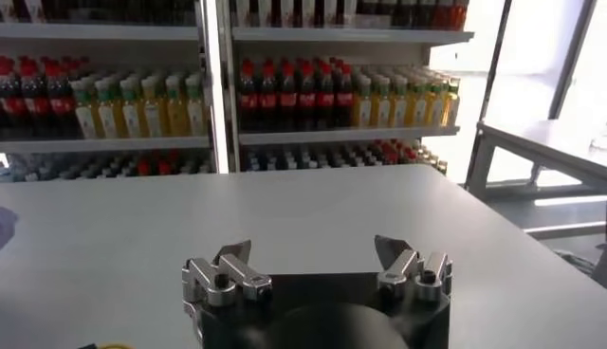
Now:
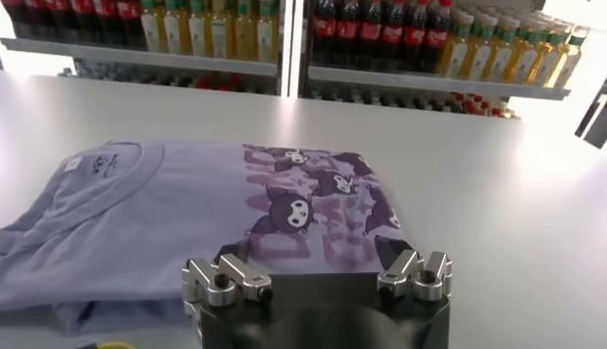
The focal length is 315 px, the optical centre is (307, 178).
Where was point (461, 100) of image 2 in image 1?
[379, 143]
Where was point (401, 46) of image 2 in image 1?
[316, 109]
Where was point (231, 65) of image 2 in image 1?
[167, 143]
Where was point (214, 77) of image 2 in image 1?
[154, 153]
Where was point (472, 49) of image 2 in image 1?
[375, 104]
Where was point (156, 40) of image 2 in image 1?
[93, 128]
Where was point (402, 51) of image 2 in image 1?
[318, 112]
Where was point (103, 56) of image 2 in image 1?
[40, 148]
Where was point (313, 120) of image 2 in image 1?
[230, 193]
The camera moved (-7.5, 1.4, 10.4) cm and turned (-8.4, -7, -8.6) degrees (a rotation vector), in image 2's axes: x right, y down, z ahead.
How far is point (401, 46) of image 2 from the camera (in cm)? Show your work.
In image 1: (316, 109)
Lens distortion: small
Corrected for the turn = (316, 109) rotated by (8.4, 7, 8.6) degrees = (371, 63)
Parallax in x = 371 - 401 = -30 px
Pixels from centre = 371 - 307 = 64 px
Depth = (focal length * move right - pixels from centre * move ahead) / parallax = (315 * (-7.5) - 64 * 10.4) / (-30) = (-2362.5 - 665.6) / (-30) = -3028.1 / (-30) = 100.9 cm
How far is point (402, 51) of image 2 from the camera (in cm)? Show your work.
In image 1: (318, 112)
Lens distortion: small
Corrected for the turn = (318, 112) rotated by (8.4, 7, 8.6) degrees = (372, 66)
Parallax in x = 372 - 402 = -30 px
Pixels from centre = 372 - 307 = 65 px
Depth = (focal length * move right - pixels from centre * move ahead) / parallax = (315 * (-7.5) - 65 * 10.4) / (-30) = (-2362.5 - 676) / (-30) = -3038.5 / (-30) = 101.3 cm
